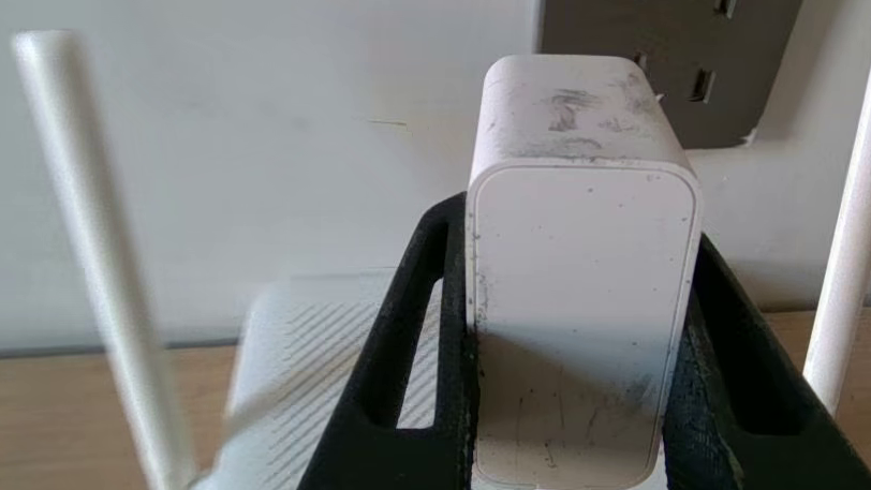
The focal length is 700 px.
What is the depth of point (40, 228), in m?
0.281
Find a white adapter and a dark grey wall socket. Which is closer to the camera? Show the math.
White adapter: at (581, 306), depth ~ 9.5 cm
Dark grey wall socket: at (682, 16), depth ~ 24.0 cm
Compare the depths: 9.5 < 24.0
Answer: white adapter
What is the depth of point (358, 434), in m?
0.077
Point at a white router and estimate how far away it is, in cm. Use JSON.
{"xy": [313, 392], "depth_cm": 27.7}
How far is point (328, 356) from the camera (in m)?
0.290
